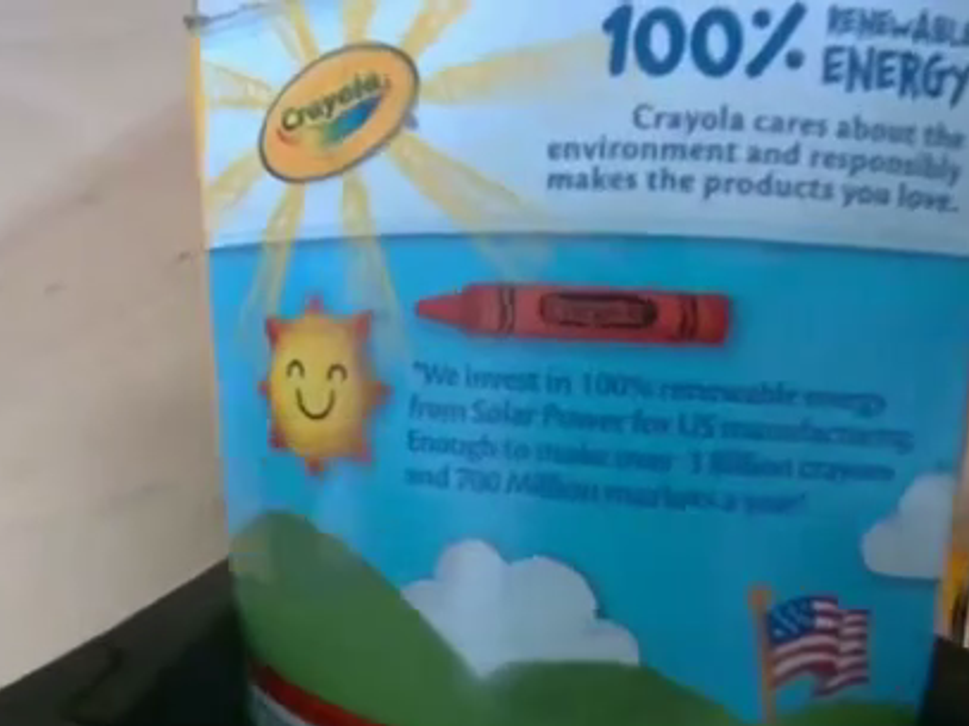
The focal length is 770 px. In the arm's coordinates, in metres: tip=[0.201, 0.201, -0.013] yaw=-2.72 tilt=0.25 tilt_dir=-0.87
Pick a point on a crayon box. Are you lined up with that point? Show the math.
Crayon box: pixel (586, 453)
Where the gripper would land: (495, 570)
Gap right in the picture: about 0.006 m
Gap up in the picture: about 0.024 m
Picture right, in the arm's axes = (cos(yaw), sin(yaw)) = (cos(-2.72), sin(-2.72)) = (-0.912, -0.409)
Picture up, in the arm's axes = (-sin(yaw), cos(yaw)) = (0.409, -0.912)
Move = gap right * picture right + gap up * picture up = 0.006 * (-0.912, -0.409) + 0.024 * (0.409, -0.912) = (0.004, -0.024) m
Goal = tip + move = (0.201, 0.201) + (0.004, -0.024) = (0.205, 0.177) m
Distance to move = sqrt(0.004^2 + (-0.024)^2) = 0.024 m
Lined up (within 0.02 m)? 0.024 >= 0.02, so no
